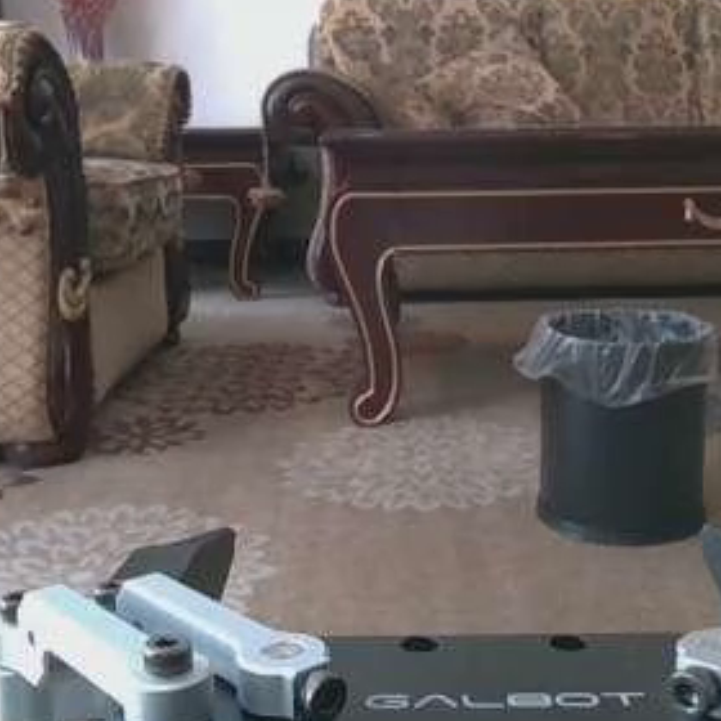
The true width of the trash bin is 0.20 meters.
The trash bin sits 1.21 meters from the camera.
